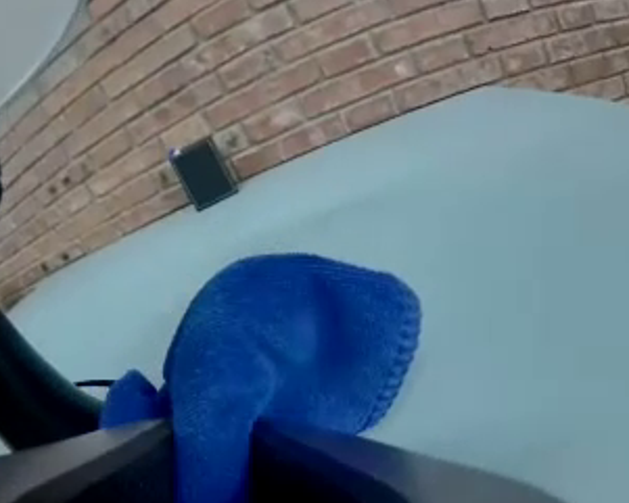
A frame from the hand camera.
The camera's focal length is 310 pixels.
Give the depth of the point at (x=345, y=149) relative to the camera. 58.0 centimetres.
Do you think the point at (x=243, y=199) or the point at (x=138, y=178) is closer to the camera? The point at (x=243, y=199).
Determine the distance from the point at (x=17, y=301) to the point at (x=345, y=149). 118.8 centimetres.
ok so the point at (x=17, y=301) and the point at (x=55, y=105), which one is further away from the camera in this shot The point at (x=17, y=301).
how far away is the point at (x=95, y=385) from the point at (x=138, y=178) 58.1 centimetres.
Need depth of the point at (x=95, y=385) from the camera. 21.8 centimetres.
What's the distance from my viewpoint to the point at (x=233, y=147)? 65.3 centimetres.
